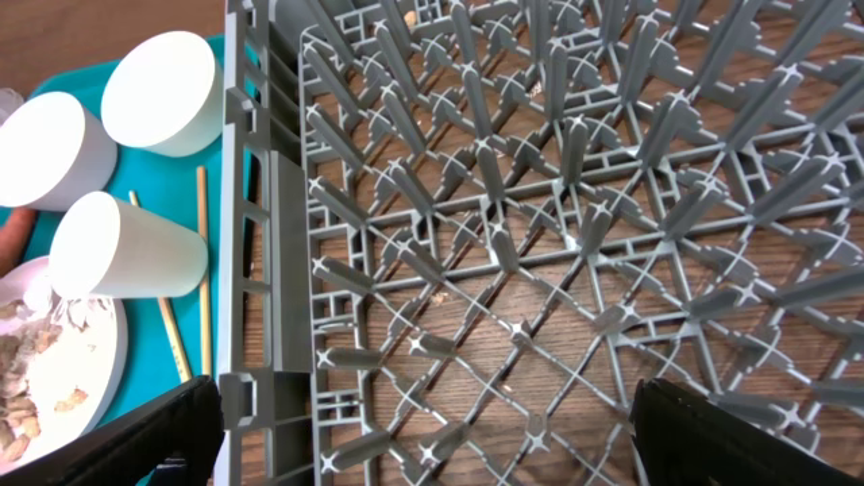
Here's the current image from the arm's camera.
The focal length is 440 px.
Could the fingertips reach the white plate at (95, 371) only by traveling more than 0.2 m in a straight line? yes
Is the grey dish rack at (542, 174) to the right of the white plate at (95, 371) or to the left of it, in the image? right
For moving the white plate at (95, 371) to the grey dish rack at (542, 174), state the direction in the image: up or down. up
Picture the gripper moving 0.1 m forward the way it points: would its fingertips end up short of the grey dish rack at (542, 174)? yes
